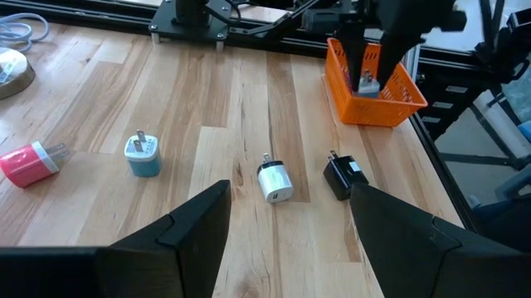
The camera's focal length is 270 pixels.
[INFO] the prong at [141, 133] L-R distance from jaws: 5.3 inches left
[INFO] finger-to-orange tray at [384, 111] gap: 12.1 inches
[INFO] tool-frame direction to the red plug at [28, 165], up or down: down
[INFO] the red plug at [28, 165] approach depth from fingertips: 5.1 inches
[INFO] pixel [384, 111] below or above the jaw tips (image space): above
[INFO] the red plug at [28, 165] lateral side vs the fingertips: left
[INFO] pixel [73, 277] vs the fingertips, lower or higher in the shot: lower
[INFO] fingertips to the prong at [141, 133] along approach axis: 6.2 inches
